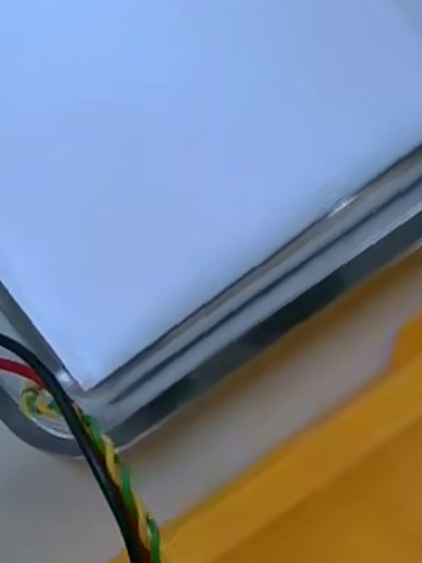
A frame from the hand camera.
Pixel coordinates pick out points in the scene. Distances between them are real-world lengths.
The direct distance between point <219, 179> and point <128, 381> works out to 92 mm.
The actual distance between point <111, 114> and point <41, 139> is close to 31 mm.
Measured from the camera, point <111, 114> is 279 mm away.
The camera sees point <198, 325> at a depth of 286 mm.
